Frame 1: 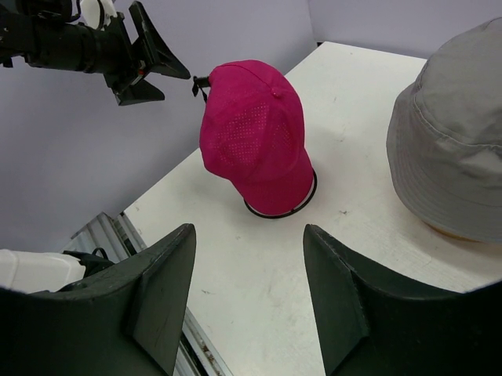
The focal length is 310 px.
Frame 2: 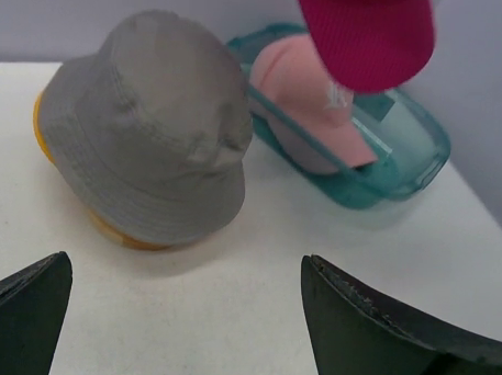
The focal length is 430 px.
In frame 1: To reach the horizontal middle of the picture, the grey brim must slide left.
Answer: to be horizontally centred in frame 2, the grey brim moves right.
